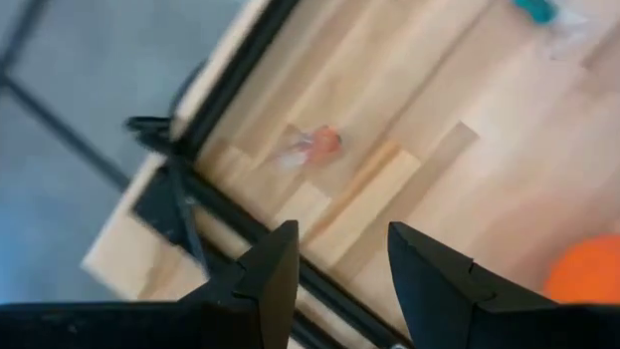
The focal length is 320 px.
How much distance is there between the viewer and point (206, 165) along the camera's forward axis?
1.119ft

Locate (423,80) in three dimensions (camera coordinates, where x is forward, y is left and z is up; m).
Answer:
(0.293, -0.104, 0.086)

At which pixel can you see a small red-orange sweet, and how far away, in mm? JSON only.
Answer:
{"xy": [320, 144], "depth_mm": 313}

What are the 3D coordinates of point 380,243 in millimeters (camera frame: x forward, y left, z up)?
(325, -72, -70)

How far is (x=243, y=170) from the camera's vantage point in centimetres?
33.5

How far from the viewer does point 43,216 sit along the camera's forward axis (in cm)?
140.8

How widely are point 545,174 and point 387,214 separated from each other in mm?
148

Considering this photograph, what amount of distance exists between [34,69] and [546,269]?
173.5cm

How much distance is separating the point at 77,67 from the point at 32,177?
1.737 feet

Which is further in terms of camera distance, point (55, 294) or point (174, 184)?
point (55, 294)

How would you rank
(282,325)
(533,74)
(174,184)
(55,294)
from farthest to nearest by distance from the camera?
(55,294)
(174,184)
(533,74)
(282,325)

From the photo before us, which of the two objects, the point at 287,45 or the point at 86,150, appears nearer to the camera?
the point at 287,45

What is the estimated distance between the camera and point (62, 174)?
135.5 cm

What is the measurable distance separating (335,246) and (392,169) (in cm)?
9.9

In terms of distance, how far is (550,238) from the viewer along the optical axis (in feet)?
0.98

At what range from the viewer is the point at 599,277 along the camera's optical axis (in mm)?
238

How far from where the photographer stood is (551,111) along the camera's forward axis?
0.28 meters

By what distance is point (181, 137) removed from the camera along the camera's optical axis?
32.2 centimetres
